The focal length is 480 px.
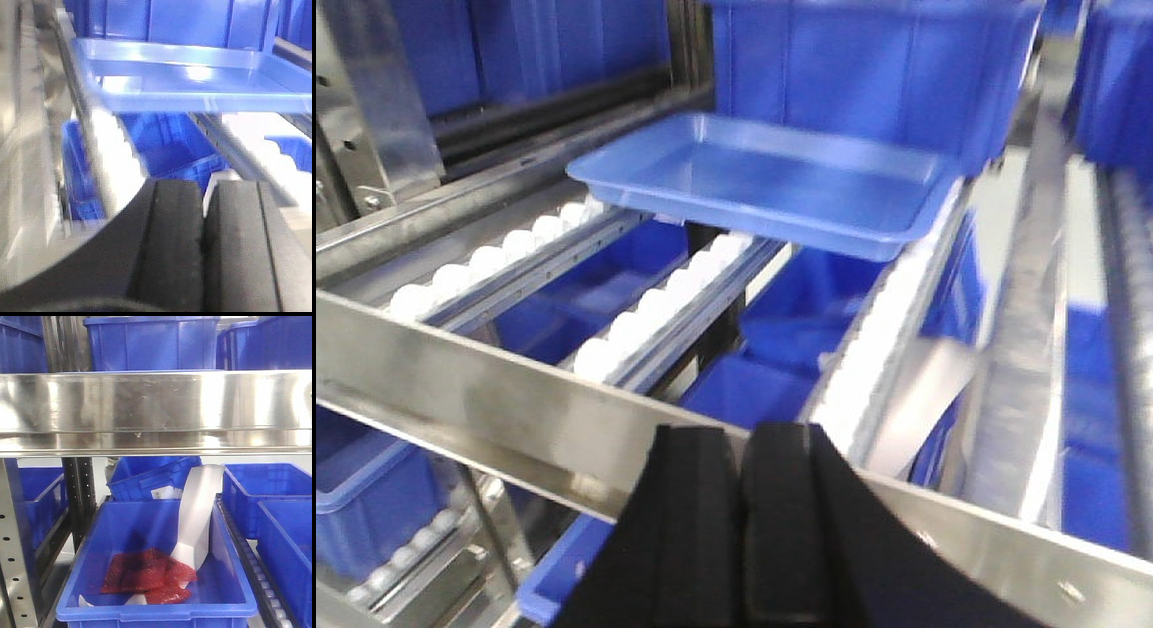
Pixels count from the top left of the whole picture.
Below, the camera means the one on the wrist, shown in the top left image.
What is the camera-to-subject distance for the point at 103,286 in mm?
74

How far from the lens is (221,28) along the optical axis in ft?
2.673

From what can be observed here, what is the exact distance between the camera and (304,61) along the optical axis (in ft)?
2.657

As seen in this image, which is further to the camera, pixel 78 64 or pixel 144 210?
pixel 78 64

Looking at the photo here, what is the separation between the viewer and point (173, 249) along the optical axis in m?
0.089

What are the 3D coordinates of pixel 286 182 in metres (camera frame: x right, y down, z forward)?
(0.118, 0.024, 0.432)

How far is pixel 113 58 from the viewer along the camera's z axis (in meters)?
0.738

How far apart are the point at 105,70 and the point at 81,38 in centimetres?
7.5

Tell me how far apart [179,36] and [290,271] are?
748 millimetres

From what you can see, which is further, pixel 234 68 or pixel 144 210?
pixel 234 68

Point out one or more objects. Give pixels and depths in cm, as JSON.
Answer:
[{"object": "rollers", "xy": [113, 161], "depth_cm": 41.9}]

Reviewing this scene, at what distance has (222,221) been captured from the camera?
9.5cm

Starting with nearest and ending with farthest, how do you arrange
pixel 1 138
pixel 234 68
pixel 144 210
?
pixel 144 210 → pixel 1 138 → pixel 234 68

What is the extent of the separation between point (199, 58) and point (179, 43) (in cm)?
5.7

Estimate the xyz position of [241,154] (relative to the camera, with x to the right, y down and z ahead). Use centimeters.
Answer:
(8.8, -0.2, 49.9)

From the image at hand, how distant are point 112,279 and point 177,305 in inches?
0.41

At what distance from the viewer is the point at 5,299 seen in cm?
7.2

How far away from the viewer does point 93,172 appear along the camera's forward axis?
0.414 meters
